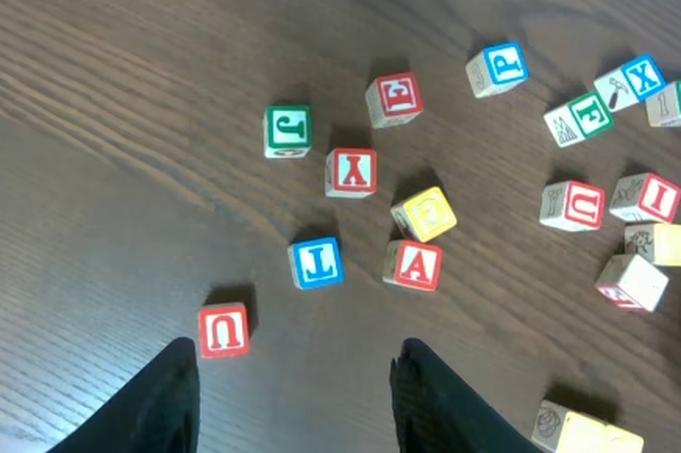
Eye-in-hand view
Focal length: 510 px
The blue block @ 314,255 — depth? about 338 mm
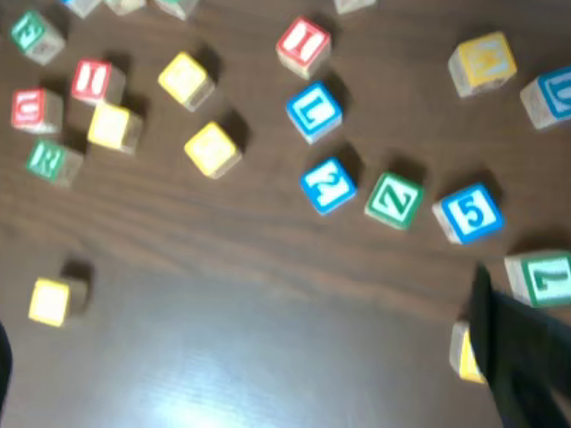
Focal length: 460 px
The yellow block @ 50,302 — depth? about 362 mm
